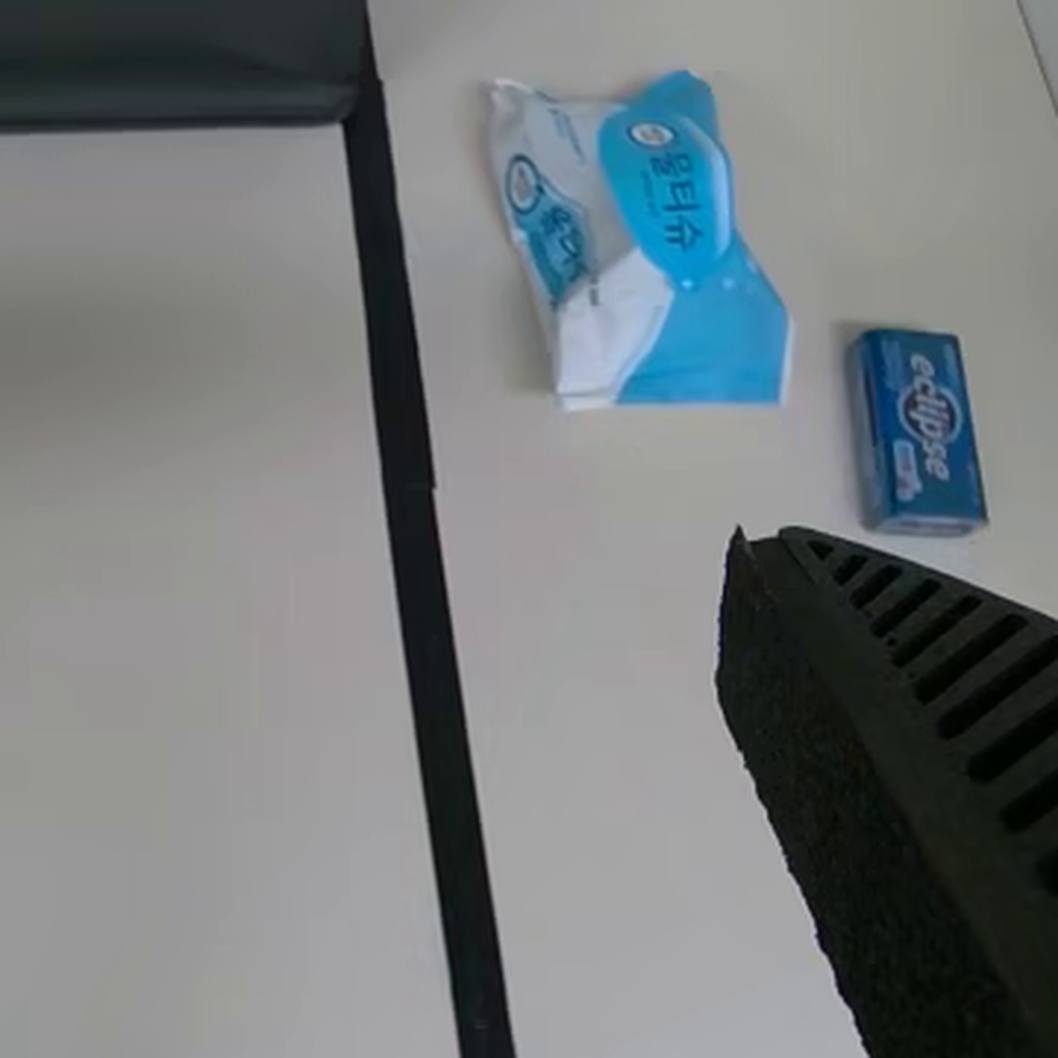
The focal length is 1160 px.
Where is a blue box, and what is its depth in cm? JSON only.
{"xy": [921, 430], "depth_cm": 43.0}
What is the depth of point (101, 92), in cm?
44.0
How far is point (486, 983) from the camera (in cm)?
36.6
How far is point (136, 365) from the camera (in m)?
0.42
